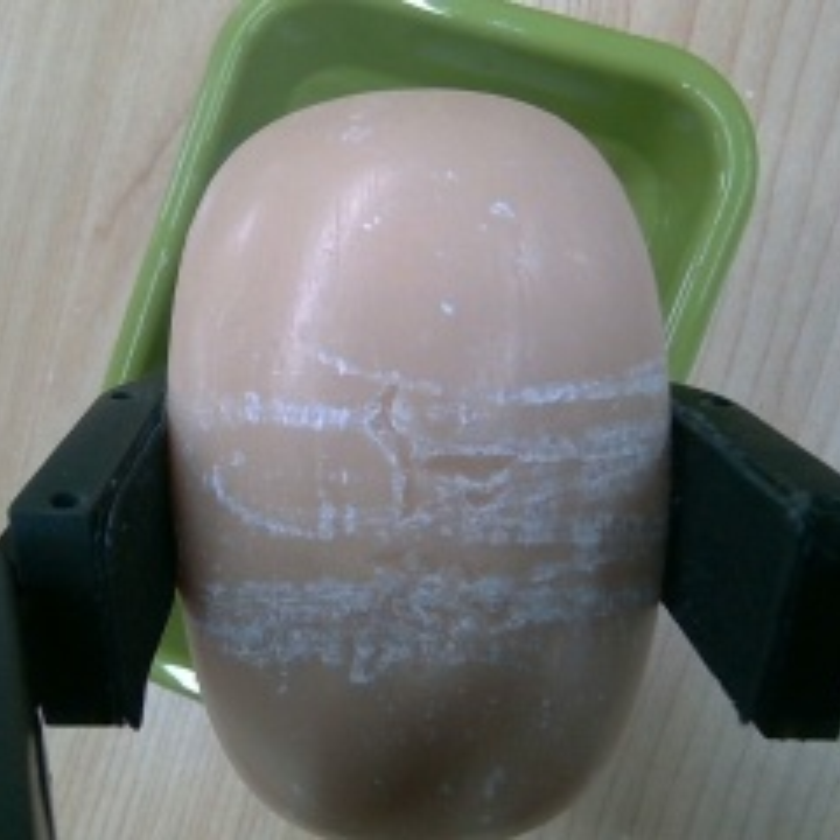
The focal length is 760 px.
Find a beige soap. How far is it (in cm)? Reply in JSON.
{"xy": [418, 376], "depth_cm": 6.5}
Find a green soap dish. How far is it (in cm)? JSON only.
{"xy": [302, 50], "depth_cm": 12.9}
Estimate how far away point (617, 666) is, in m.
0.077
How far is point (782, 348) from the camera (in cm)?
14.6
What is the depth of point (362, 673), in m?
0.070
